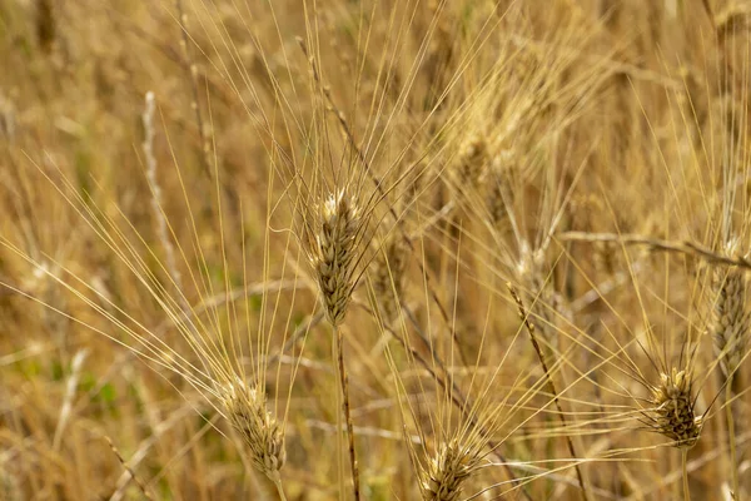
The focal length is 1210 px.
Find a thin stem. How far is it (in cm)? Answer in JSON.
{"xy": [731, 437], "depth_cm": 51.2}
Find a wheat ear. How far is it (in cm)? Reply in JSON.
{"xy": [255, 428], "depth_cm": 49.4}
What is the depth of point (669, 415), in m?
0.487
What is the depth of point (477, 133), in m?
0.660
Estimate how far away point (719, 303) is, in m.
0.528
